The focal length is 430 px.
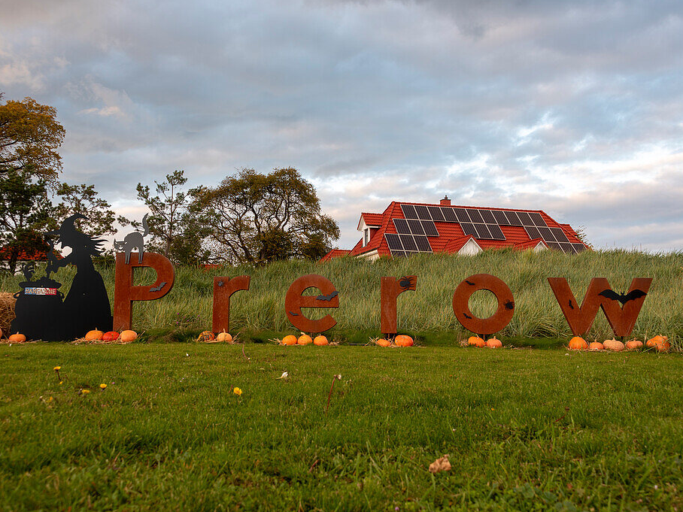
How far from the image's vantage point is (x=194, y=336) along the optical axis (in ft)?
28.3

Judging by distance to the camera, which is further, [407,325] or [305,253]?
[305,253]

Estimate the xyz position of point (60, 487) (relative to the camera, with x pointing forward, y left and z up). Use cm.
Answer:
(183, 119, -98)

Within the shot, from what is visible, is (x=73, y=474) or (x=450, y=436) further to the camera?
(x=450, y=436)

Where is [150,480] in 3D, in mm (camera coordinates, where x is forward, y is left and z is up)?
(1975, 879, -1030)

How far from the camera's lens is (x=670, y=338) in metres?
8.51

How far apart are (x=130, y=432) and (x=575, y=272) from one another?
565 inches

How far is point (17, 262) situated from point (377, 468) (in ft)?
78.8

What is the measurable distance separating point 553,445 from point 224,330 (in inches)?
283

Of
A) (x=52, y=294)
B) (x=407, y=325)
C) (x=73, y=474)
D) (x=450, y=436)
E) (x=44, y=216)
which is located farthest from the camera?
(x=44, y=216)

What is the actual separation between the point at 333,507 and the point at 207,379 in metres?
2.58

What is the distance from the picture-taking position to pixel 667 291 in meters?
11.9

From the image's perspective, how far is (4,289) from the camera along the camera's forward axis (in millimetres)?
13054

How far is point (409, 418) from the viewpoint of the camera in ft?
9.57

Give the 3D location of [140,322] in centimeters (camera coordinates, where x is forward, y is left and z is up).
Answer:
(988, 465, -155)

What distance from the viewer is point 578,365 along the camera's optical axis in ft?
17.8

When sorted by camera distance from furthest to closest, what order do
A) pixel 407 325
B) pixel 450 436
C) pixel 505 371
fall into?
pixel 407 325, pixel 505 371, pixel 450 436

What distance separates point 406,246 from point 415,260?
5.52 m

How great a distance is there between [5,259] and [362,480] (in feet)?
81.0

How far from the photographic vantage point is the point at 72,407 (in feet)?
9.57

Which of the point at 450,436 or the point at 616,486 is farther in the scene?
the point at 450,436

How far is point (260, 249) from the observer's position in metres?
27.8

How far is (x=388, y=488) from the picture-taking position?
2003 millimetres
